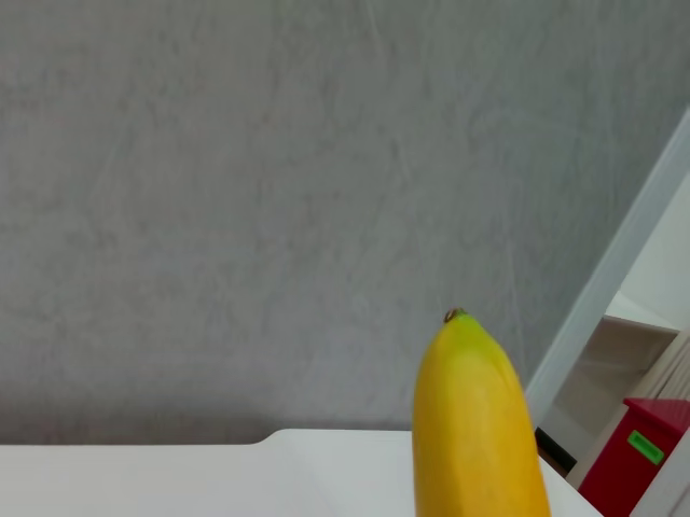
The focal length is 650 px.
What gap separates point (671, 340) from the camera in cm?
194.6

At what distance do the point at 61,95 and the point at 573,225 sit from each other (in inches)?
20.96

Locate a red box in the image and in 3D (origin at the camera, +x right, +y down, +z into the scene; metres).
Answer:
(636,458), at (0.750, 0.496, 1.665)

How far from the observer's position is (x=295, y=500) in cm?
56.7

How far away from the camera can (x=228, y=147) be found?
19.79 inches

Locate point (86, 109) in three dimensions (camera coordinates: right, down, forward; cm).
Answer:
(-16.8, -10.2, 44.4)

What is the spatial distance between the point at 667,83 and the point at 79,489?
665 millimetres

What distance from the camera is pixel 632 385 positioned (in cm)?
201.3

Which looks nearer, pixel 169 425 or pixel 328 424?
pixel 169 425

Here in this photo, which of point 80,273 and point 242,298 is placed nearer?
point 80,273

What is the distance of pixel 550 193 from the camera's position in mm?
687

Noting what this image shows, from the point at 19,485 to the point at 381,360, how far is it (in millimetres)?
356

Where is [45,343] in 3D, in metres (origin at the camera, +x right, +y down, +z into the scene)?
(-0.224, 0.063, 0.508)

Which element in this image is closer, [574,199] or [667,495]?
[574,199]

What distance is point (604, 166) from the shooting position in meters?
0.703

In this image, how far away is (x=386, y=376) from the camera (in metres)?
0.708

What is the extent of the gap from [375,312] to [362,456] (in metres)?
0.148

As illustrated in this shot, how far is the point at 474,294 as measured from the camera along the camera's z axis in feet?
2.328
